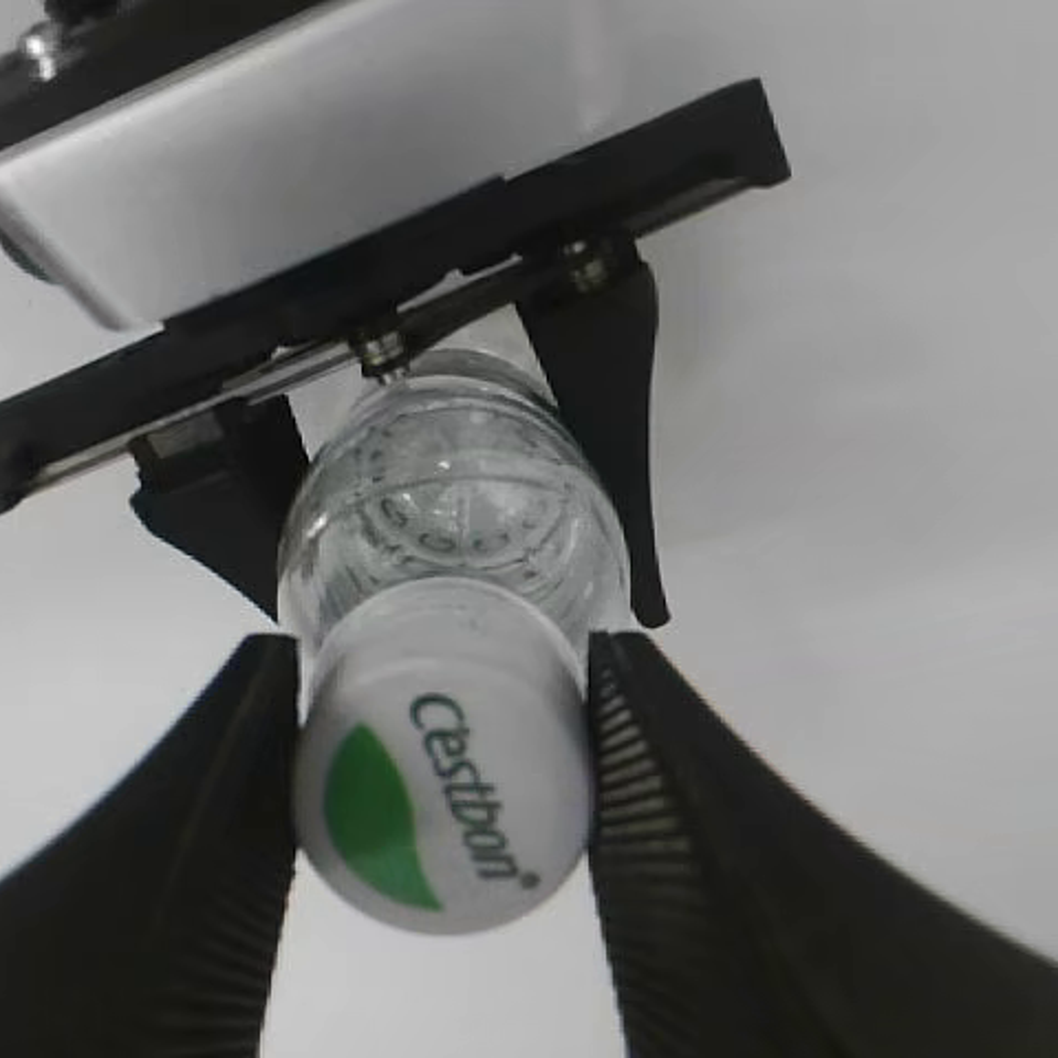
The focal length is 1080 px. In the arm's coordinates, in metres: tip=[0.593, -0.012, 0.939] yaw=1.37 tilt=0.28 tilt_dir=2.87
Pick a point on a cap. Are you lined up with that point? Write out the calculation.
Cap: pixel (441, 796)
Spot straight below the gripper: (446, 715)
Error right in the picture ≈ 0.000 m
Error up in the picture ≈ -0.003 m
Picture right, in the arm's axes = (cos(yaw), sin(yaw)) = (cos(1.37), sin(1.37)) = (0.199, 0.980)
Picture up, in the arm's axes = (-sin(yaw), cos(yaw)) = (-0.980, 0.199)
Move = error right × picture right + error up × picture up = 0.000 × (0.199, 0.980) + (-0.003) × (-0.980, 0.199) = (0.003, -0.001) m
Goal = tip + move = (0.593, -0.012) + (0.003, -0.001) = (0.596, -0.013) m
Distance to move = √(0.003² + (-0.001)²) = 0.003 m
Lined up (within 0.02 m)? 0.003 < 0.02, so yes
